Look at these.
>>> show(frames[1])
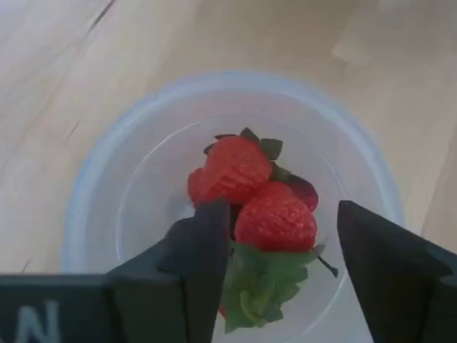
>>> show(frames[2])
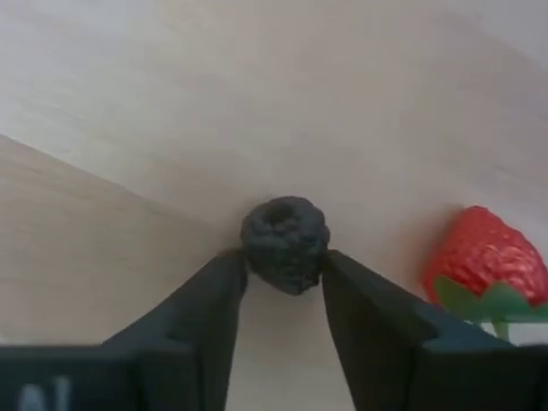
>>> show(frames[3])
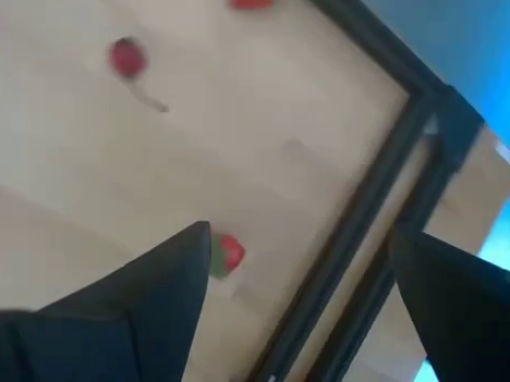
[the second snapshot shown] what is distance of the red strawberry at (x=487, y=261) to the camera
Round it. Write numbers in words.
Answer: nine centimetres
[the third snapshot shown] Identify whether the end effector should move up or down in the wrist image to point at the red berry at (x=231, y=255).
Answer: down
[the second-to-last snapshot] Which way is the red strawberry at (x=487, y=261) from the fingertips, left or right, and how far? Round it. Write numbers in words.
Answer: right: five centimetres
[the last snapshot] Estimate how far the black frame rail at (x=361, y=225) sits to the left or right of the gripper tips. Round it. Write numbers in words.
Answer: right: seven centimetres
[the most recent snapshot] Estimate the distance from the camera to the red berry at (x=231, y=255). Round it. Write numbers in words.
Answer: twenty-seven centimetres
